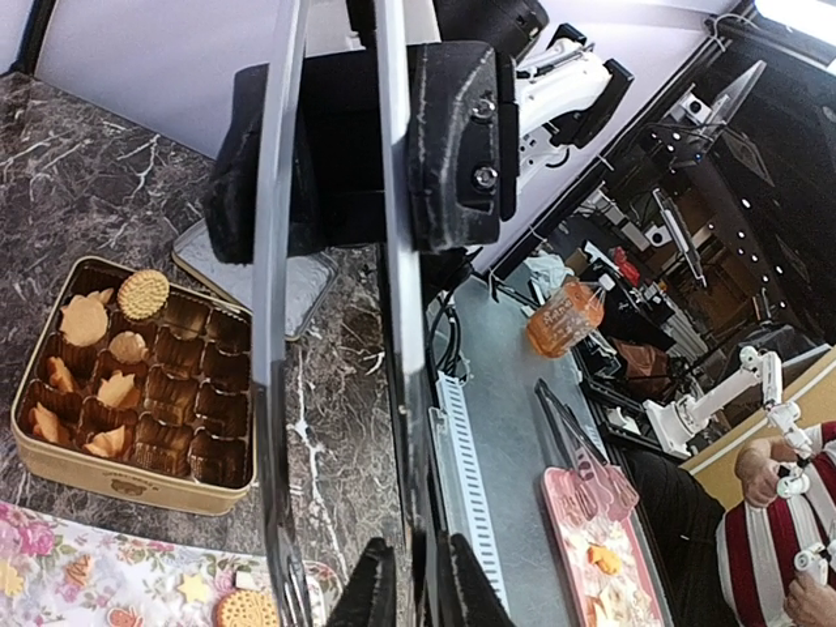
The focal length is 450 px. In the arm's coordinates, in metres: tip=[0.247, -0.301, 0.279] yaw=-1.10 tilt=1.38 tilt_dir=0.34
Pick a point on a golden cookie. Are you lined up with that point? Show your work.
Golden cookie: at (144, 293)
Where the gripper would land, going straight down: below the image
Gap right in the image ≈ -0.133 m
Gap up in the image ≈ 0.232 m
Image right, in the arm's axes = (cos(yaw), sin(yaw)) = (cos(-1.10), sin(-1.10)) = (0.454, -0.891)
Image up, in the arm's axes = (-sin(yaw), cos(yaw)) = (0.891, 0.454)
Move = gap right · image right + gap up · image up = -0.133 · (0.454, -0.891) + 0.232 · (0.891, 0.454) = (0.146, 0.224) m
Goal = tip + move = (0.247, -0.301) + (0.146, 0.224) = (0.393, -0.077) m
Length of the move = √(0.146² + 0.224²) = 0.267 m
Lined up (within 0.02 m)? 0.267 ≥ 0.02, so no
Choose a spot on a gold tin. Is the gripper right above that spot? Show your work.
Gold tin: at (187, 460)
Where the gripper would land, going straight down: below the image
Gap right in the image ≈ -0.043 m
Gap up in the image ≈ 0.123 m
Image right, in the arm's axes = (cos(yaw), sin(yaw)) = (cos(-1.10), sin(-1.10)) = (0.454, -0.891)
Image up, in the arm's axes = (-sin(yaw), cos(yaw)) = (0.891, 0.454)
Move = gap right · image right + gap up · image up = -0.043 · (0.454, -0.891) + 0.123 · (0.891, 0.454) = (0.090, 0.094) m
Goal = tip + move = (0.247, -0.301) + (0.090, 0.094) = (0.337, -0.207) m
Length of the move = √(0.090² + 0.094²) = 0.130 m
Lined up (within 0.02 m)? 0.130 ≥ 0.02, so no
